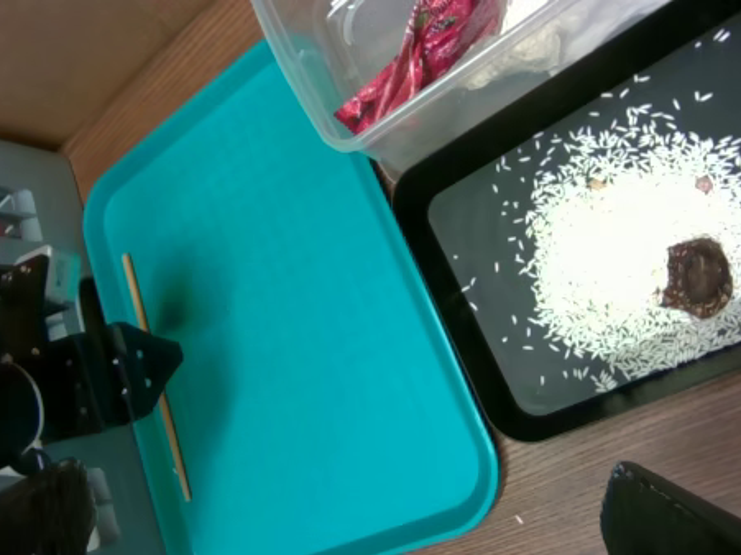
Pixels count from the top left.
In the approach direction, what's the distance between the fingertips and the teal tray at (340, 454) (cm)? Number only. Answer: 24
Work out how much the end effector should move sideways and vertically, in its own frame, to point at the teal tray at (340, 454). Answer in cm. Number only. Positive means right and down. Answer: -1, 20
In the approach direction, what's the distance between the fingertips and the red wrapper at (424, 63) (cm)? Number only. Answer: 28
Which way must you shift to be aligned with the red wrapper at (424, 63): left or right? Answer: right
